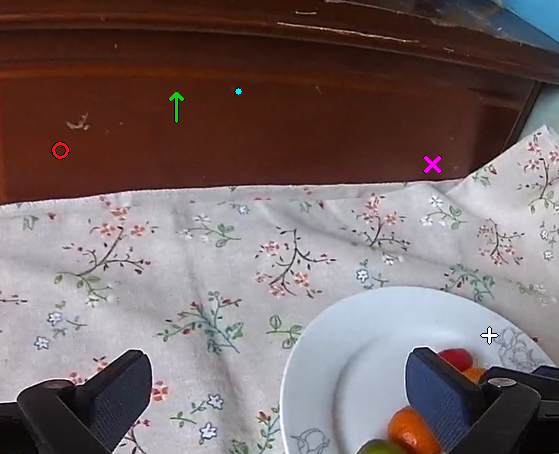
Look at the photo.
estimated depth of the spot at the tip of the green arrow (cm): 31.2
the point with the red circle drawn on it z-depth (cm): 31.0
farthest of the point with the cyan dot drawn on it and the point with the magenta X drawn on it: point with the magenta X drawn on it
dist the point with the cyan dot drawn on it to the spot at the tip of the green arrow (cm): 4.0
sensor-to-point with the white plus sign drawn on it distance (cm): 32.6
